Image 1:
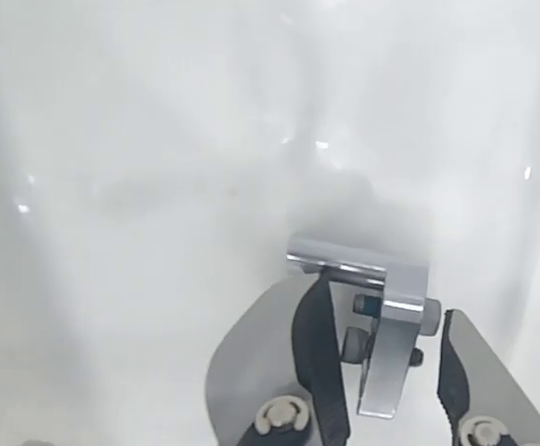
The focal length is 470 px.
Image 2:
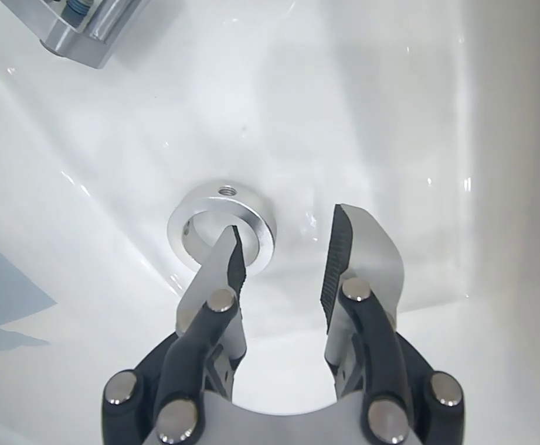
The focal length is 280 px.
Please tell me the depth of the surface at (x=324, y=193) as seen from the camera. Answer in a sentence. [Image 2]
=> Its depth is about 140 millimeters.
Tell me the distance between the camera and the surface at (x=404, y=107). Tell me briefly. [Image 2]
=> 110 millimeters or so.
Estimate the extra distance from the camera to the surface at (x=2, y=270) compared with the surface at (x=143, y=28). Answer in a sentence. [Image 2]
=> The surface at (x=2, y=270) sits 88 millimeters further back.
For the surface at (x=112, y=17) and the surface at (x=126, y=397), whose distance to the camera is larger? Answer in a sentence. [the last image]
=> That would be the surface at (x=112, y=17).
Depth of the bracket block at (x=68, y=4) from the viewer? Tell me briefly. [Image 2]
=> Close to 90 millimeters.
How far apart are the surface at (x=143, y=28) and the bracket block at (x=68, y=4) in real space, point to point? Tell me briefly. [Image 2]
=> Roughly 23 millimeters in a straight line.
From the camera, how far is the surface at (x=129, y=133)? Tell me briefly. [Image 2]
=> 130 millimeters from the camera.
